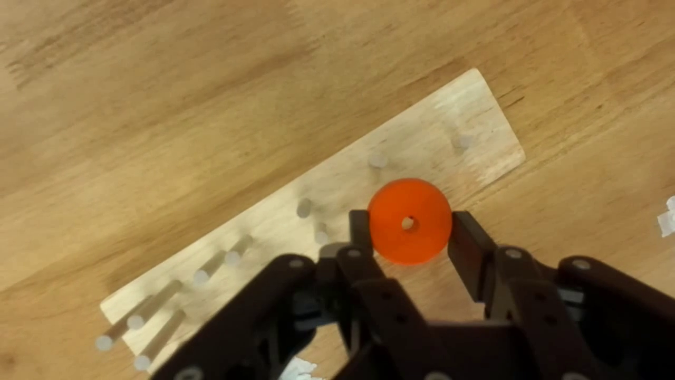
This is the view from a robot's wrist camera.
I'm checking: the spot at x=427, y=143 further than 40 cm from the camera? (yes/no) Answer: No.
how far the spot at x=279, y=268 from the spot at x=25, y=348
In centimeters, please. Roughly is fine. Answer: 17 cm.
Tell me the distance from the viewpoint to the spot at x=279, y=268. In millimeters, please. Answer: 116 mm.
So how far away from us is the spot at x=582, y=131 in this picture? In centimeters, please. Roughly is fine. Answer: 21 cm.
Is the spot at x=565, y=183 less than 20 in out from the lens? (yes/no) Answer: Yes.
